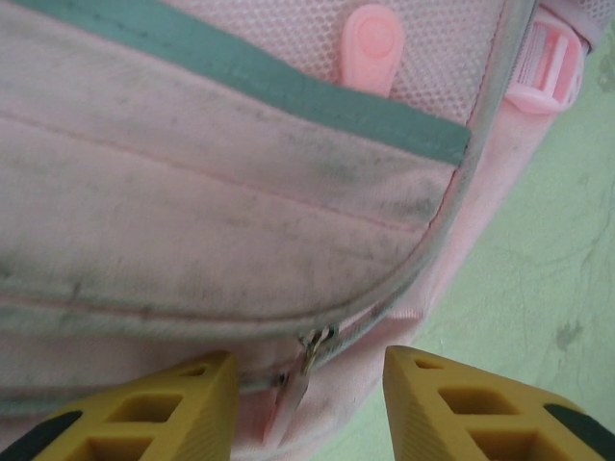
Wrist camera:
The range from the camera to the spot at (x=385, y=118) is 8.0cm.
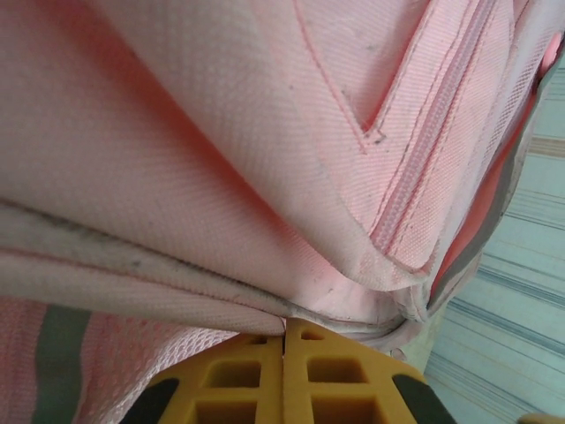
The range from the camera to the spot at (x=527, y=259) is 55.9cm.
